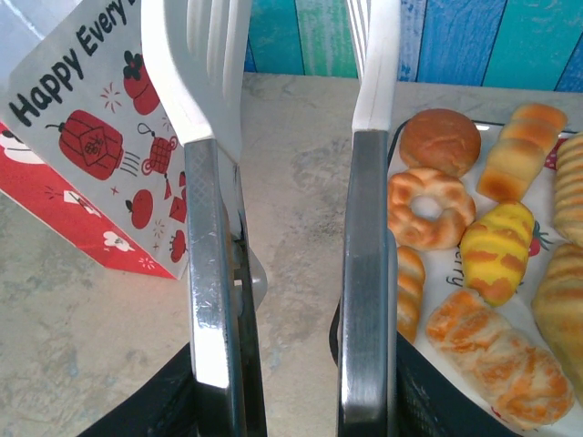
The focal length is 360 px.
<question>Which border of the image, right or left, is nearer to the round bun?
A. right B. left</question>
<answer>A.</answer>
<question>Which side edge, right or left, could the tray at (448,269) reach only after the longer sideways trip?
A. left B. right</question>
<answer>A.</answer>
